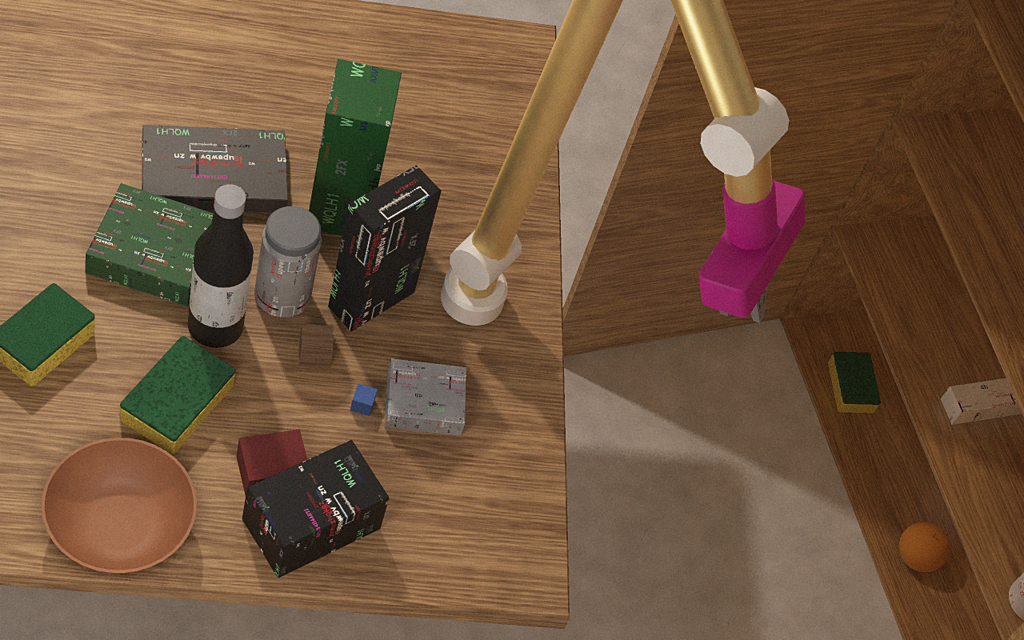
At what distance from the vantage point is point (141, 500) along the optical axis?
1.932 metres

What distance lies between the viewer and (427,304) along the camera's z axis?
213.7 cm

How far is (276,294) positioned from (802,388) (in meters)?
1.217

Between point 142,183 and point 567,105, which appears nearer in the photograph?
point 567,105

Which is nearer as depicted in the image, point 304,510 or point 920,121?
point 304,510

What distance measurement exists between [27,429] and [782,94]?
1113 millimetres

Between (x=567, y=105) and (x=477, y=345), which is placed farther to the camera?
(x=477, y=345)

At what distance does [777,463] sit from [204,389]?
121.0 centimetres

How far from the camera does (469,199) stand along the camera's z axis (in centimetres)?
223.0

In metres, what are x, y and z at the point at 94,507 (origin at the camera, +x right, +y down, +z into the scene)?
(-0.420, 0.188, 1.918)

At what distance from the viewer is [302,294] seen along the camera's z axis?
2.060 m

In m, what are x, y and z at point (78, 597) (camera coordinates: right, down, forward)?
(-0.591, 0.377, 2.601)

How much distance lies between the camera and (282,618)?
2640 mm

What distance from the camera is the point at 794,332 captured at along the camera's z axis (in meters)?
3.074

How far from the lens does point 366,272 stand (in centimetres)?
200.7

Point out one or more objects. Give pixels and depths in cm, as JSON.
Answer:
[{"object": "bowl", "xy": [118, 505], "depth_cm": 192.4}]

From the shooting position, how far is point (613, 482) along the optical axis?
2.864m

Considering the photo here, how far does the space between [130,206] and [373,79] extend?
0.305 m
